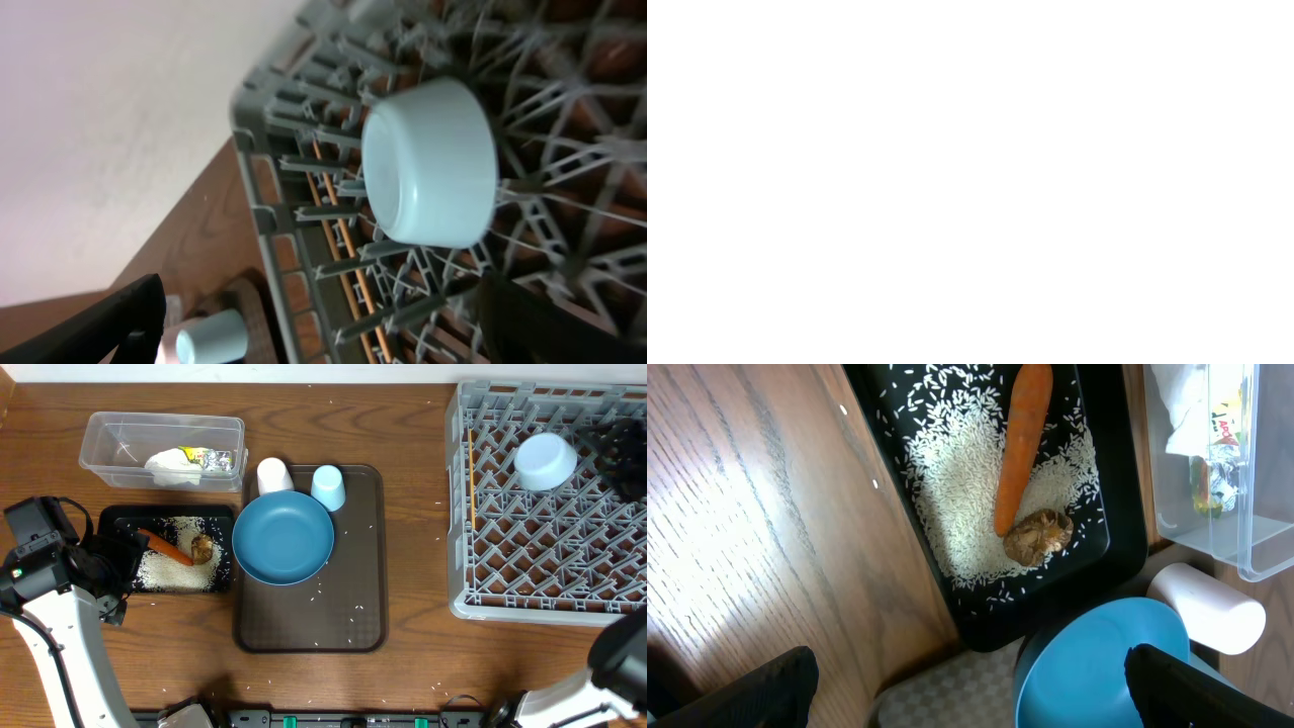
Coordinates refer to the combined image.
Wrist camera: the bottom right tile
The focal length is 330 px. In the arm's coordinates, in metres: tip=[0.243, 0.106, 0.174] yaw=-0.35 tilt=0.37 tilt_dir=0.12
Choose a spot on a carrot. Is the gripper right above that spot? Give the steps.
Carrot: pixel (1020, 446)
Where the gripper would land: (896, 525)
Offset right in the picture ≈ 0.091 m
Offset up in the picture ≈ 0.062 m
Picture right, in the arm's axes = (cos(yaw), sin(yaw)) = (cos(-0.35), sin(-0.35)) = (0.939, -0.343)
Picture up, in the arm's axes = (-sin(yaw), cos(yaw)) = (0.343, 0.939)
Move = offset right × picture right + offset up × picture up = 0.091 × (0.939, -0.343) + 0.062 × (0.343, 0.939) = (0.107, 0.027) m
New position = tip + move = (0.243, 0.106) + (0.107, 0.027) = (0.350, 0.133) m
Distance to move = √(0.107² + 0.027²) = 0.110 m
Lined up (within 0.02 m)? 0.110 ≥ 0.02, so no
